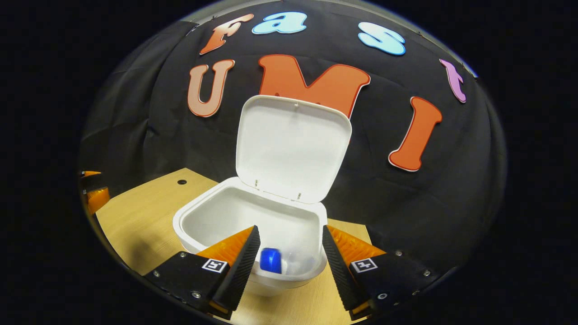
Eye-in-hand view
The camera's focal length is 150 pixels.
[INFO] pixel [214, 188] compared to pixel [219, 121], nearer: pixel [214, 188]
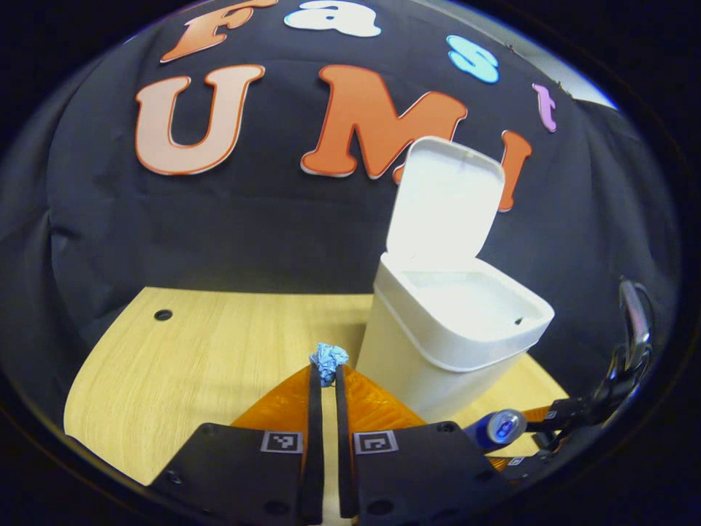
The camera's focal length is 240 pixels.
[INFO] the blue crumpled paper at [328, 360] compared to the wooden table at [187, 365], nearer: the blue crumpled paper
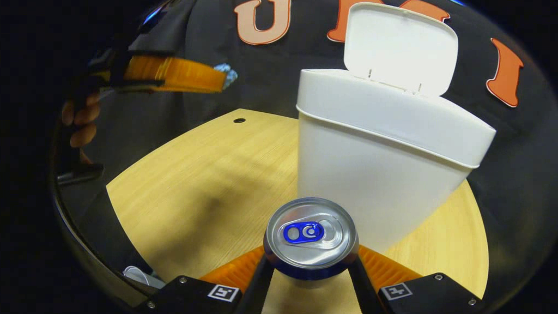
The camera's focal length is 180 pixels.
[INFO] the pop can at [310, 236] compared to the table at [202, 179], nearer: the pop can
